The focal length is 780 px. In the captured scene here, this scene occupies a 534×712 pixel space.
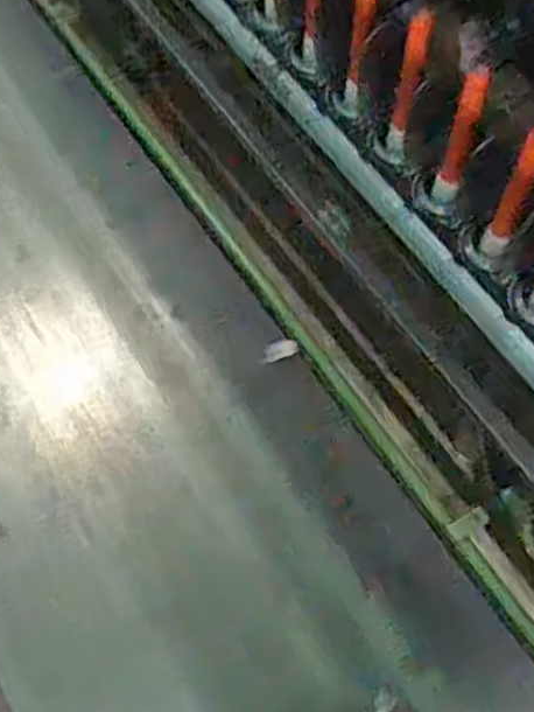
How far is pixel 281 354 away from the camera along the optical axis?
1.378 metres

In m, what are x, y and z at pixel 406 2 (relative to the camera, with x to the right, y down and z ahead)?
(0.112, -0.283, 0.621)

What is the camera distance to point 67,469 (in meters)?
1.338

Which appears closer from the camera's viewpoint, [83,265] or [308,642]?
[308,642]

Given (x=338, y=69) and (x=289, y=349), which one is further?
(x=289, y=349)

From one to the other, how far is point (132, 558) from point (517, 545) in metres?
0.620

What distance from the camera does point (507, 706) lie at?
1.211 m

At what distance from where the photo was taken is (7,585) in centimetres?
125.8

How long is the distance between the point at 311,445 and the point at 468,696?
1.535 ft

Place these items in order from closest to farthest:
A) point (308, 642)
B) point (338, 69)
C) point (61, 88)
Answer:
point (338, 69) < point (308, 642) < point (61, 88)

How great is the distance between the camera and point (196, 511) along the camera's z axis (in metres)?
1.272

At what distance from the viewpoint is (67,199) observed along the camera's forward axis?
1631 mm

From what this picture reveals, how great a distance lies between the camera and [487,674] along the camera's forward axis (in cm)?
123.6

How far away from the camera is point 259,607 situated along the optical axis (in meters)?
1.226

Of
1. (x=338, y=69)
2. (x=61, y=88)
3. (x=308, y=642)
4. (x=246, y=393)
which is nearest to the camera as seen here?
(x=338, y=69)

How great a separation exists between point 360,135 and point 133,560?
0.794 meters

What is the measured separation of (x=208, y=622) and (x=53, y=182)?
962mm

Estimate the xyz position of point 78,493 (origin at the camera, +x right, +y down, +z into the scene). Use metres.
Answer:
(-0.315, 0.230, 1.318)

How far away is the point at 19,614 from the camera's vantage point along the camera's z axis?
1242mm

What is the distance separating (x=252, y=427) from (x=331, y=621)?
340 mm

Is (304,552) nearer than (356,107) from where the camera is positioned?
No

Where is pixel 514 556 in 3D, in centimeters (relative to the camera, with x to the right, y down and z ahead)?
(40.4, 32.6, 125.7)

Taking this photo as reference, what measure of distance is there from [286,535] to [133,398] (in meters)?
0.360
